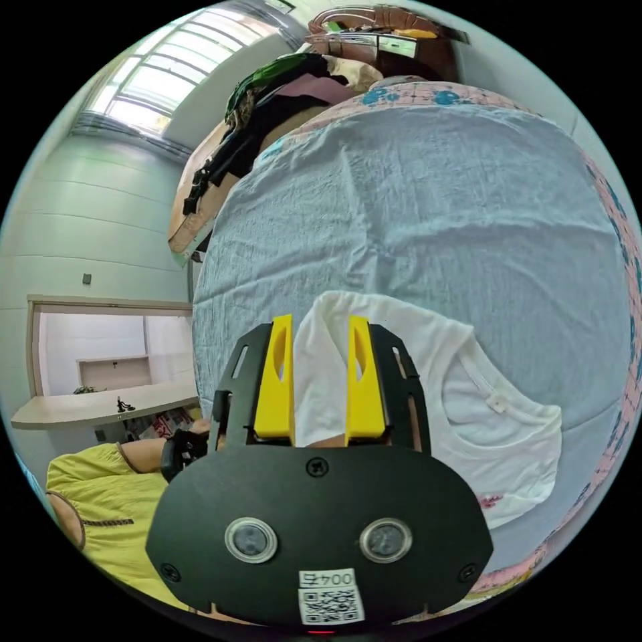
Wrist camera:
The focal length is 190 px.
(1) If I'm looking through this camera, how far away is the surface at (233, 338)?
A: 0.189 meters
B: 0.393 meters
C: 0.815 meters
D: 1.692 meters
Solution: B
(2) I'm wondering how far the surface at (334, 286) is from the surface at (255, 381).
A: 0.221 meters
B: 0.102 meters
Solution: A
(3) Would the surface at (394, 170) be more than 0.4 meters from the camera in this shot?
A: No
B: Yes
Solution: A
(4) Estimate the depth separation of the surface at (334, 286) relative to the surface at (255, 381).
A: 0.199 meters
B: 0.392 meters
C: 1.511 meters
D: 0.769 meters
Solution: A
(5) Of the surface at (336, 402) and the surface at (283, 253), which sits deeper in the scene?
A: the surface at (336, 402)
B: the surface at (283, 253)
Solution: B
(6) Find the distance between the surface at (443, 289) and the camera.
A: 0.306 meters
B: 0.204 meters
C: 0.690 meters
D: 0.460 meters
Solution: B
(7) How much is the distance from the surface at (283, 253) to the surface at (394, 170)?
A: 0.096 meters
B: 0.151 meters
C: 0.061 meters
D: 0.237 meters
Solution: D
